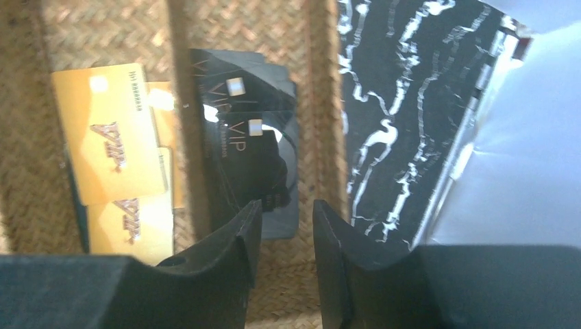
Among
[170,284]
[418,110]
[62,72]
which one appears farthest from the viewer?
[418,110]

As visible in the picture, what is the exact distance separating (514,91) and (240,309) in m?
0.28

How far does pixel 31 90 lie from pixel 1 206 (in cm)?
6.8

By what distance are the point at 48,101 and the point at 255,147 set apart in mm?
127

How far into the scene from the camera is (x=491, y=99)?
26.2cm

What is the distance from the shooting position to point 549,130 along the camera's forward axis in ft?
0.67

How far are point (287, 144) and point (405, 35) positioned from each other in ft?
0.39

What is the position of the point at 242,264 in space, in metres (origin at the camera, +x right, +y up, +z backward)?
(-0.016, -0.032, -0.098)

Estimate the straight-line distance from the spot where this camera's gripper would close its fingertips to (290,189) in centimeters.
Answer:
6.5

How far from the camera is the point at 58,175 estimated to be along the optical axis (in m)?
0.18

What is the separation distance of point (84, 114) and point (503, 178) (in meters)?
0.30

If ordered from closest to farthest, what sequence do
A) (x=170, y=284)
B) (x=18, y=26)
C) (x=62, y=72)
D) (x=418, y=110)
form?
1. (x=170, y=284)
2. (x=18, y=26)
3. (x=62, y=72)
4. (x=418, y=110)

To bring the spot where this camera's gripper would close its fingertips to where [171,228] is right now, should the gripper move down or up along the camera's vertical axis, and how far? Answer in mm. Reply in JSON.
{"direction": "down", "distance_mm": 23}

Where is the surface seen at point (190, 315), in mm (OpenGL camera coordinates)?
(-19, -28, -55)

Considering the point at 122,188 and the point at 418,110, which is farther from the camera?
the point at 418,110

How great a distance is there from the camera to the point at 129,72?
18.7 centimetres

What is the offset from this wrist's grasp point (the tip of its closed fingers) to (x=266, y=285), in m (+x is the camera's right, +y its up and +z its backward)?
(-0.015, -0.063, -0.057)

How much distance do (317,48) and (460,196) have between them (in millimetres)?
193

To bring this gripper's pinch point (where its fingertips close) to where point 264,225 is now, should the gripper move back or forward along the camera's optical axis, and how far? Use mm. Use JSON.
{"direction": "forward", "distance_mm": 66}

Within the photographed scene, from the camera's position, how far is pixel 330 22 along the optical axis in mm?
147

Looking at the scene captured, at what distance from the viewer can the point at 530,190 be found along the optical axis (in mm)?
203

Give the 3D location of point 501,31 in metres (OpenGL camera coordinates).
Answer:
(0.165, 0.107, -0.230)

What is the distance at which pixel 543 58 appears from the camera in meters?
0.23

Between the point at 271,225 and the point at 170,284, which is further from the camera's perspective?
the point at 271,225

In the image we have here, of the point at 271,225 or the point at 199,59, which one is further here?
the point at 271,225

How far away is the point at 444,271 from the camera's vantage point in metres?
0.03

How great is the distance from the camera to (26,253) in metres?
0.15
